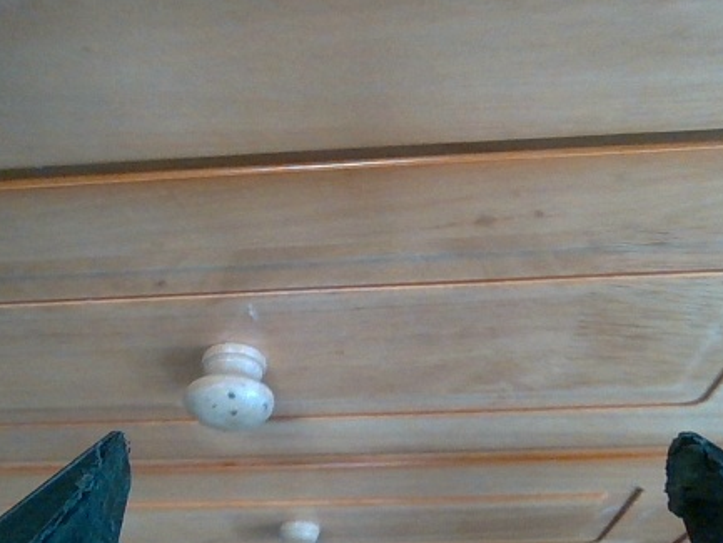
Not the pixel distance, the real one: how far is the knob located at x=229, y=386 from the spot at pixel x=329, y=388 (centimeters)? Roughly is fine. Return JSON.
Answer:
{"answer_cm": 4}
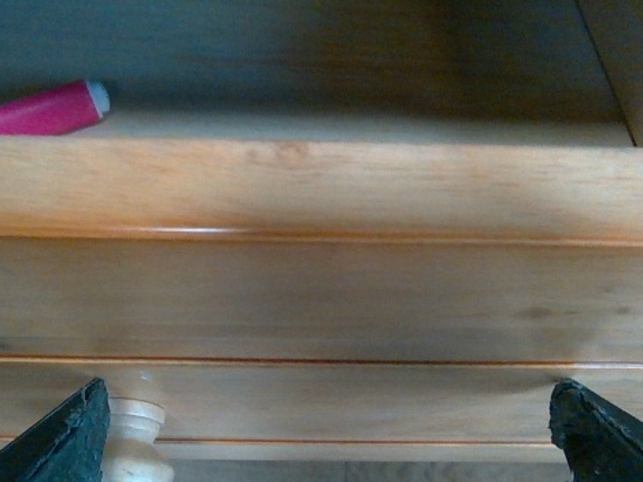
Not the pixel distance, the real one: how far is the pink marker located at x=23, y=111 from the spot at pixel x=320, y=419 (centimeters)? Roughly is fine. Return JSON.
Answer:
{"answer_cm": 15}
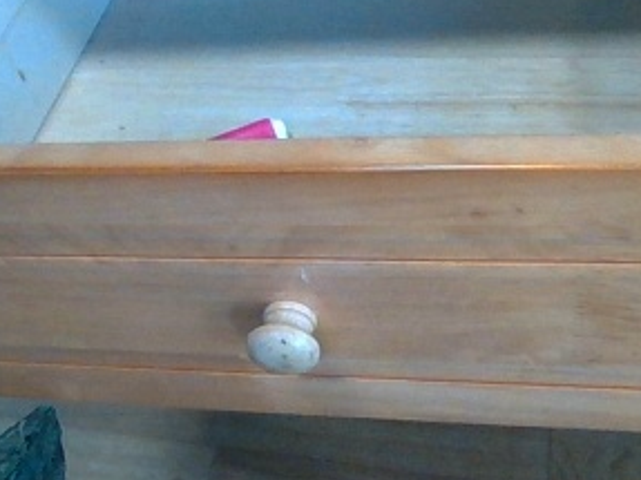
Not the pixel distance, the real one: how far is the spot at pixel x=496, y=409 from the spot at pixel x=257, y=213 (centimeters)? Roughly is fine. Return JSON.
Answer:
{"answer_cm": 13}
